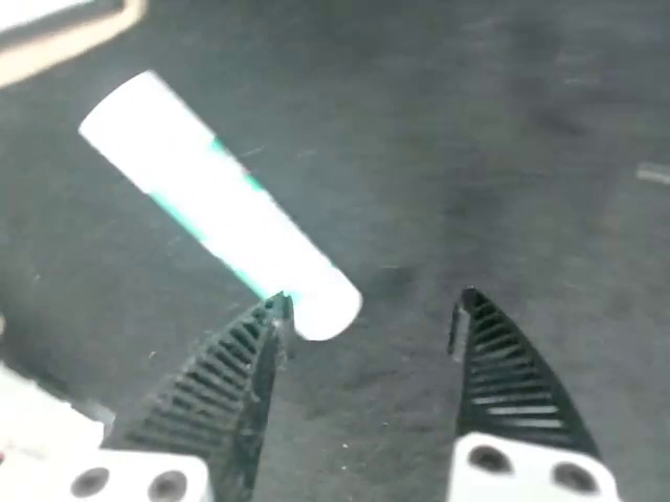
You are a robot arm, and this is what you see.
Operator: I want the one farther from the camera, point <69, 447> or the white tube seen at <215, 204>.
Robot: Point <69, 447>.
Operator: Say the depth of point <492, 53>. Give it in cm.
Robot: 11.4 centimeters.
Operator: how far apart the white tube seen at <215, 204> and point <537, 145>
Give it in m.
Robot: 0.090 meters.
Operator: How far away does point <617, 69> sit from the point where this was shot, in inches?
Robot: 4.5 inches.
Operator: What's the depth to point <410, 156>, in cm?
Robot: 12.9 centimeters.
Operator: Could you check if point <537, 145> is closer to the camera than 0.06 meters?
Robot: No.
